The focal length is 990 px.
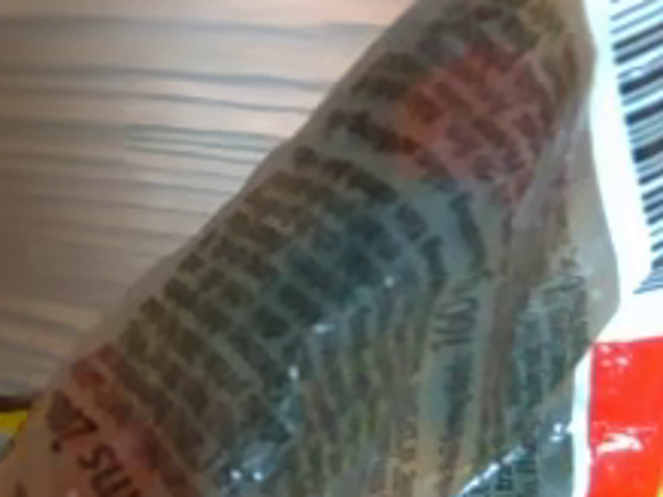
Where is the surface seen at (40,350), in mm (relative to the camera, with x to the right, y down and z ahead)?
(-93, 32, 305)

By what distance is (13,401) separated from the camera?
0.304 m

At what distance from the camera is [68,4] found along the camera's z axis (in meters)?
0.296

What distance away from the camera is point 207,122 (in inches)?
12.35

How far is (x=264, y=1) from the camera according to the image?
0.315 m

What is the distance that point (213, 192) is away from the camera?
318 mm

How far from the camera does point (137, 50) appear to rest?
0.998 feet

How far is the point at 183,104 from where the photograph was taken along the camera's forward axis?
0.311 metres

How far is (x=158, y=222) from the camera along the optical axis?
1.026 feet

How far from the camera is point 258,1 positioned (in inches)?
12.38

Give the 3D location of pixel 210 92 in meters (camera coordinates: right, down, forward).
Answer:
(-0.039, -0.049, 0.313)
